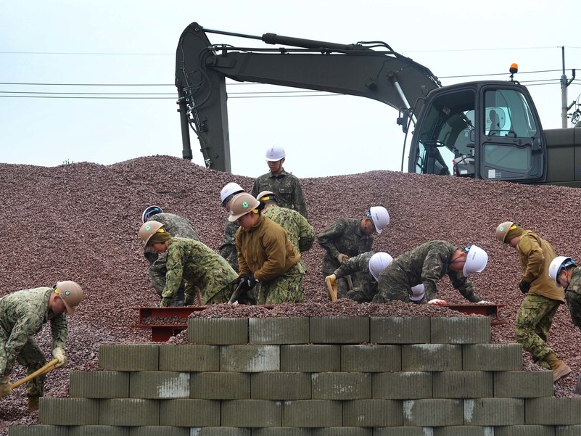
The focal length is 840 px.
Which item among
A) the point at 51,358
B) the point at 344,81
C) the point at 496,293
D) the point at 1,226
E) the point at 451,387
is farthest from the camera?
the point at 344,81

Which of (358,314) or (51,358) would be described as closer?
(358,314)

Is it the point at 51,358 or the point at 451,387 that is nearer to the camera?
the point at 451,387

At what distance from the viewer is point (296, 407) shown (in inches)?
232

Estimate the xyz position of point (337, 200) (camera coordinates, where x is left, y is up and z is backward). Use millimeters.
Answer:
(-706, 260, -12521)

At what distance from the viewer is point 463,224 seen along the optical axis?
11.5 metres

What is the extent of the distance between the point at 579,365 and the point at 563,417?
8.41 ft

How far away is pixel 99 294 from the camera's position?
9.93m

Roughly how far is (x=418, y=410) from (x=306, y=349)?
90cm

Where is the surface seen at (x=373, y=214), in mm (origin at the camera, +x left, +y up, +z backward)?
(-876, 39, -8851)

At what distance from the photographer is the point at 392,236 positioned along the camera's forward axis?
36.3ft

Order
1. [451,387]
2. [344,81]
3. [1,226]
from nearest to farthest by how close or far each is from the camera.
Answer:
[451,387] → [1,226] → [344,81]

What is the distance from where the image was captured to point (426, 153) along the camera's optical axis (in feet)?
43.0

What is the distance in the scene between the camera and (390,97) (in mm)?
13989

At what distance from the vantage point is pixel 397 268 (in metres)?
7.98

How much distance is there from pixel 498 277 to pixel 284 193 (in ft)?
9.55

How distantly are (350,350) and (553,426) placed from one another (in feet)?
5.04

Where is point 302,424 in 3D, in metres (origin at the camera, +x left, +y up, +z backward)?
(-0.08, -1.45, -5.87)

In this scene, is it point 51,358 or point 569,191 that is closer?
point 51,358

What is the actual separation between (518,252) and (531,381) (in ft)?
6.48

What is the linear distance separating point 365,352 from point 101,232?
6602mm

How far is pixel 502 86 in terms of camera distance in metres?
12.1

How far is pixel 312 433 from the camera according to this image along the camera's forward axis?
5.88 meters
